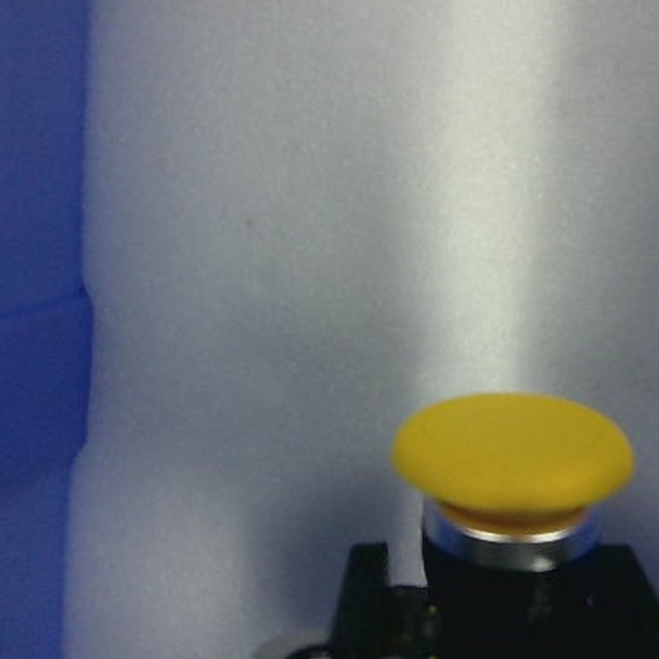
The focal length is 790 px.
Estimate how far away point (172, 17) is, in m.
0.161
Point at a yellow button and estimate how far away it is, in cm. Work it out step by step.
Pixel: (515, 462)
Opposite edges: (394, 462), (632, 462)
Size in pixels = 632 - 394 = 238 px
Physical size ≈ 4.4 cm
Distance from the camera = focal length * physical size / size in pixels = 790 * 4.4 / 238 = 14.6 cm
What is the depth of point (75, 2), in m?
0.153
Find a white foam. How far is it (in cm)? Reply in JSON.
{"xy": [423, 154], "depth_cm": 16.5}
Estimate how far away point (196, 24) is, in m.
0.161
